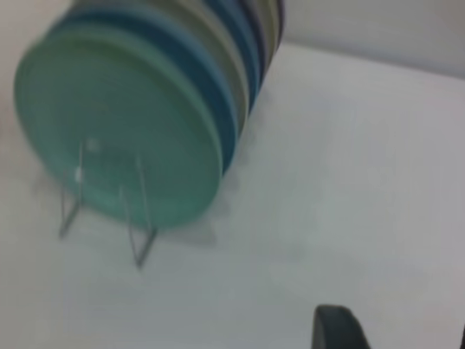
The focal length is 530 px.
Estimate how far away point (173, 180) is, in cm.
48.4
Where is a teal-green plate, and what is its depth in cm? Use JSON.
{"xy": [99, 91], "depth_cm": 43.5}
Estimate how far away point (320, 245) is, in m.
0.54
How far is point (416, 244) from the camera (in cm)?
54.9
